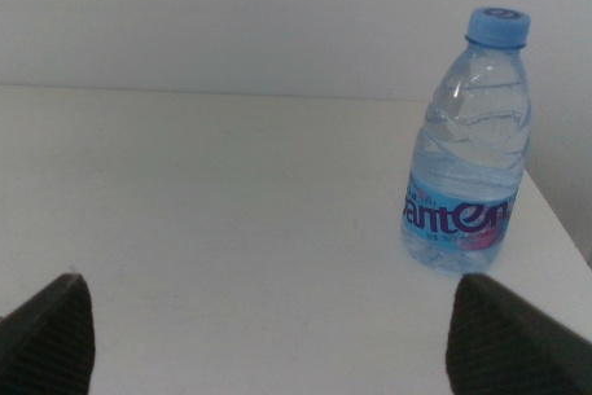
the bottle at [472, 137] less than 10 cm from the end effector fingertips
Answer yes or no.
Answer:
no
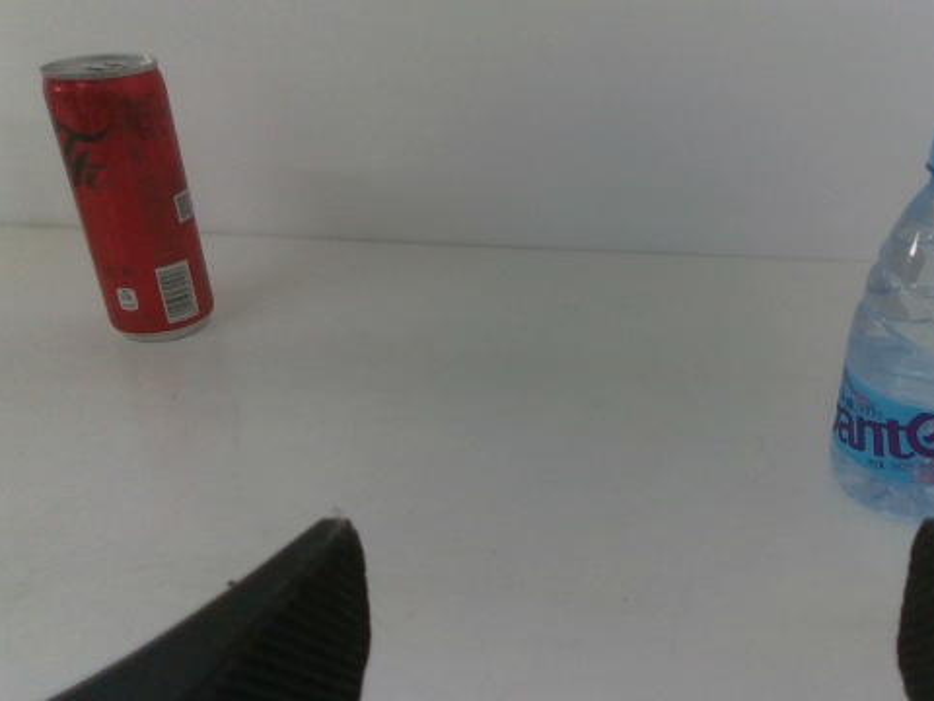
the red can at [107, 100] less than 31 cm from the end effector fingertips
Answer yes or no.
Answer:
no
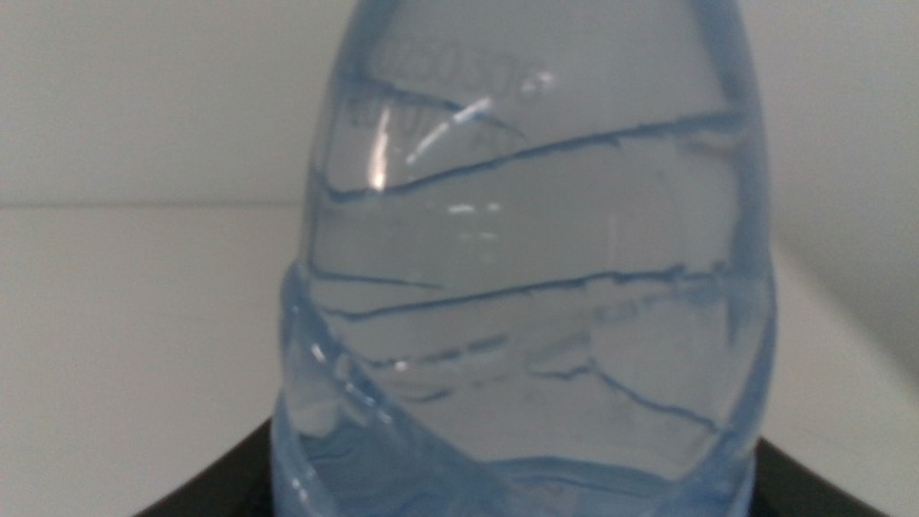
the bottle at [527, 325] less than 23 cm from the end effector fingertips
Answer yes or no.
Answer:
yes
